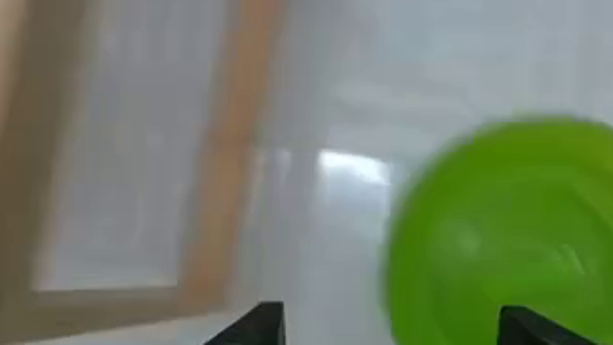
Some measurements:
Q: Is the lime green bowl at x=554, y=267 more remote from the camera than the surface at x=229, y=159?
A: No
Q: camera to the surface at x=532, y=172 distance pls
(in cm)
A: About 26.1 centimeters
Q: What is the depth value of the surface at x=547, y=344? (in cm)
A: About 8.2 centimeters
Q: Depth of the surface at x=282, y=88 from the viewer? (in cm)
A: About 30.2 centimeters
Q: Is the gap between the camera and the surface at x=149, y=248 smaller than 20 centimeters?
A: No
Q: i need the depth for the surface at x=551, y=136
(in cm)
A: About 26.3 centimeters
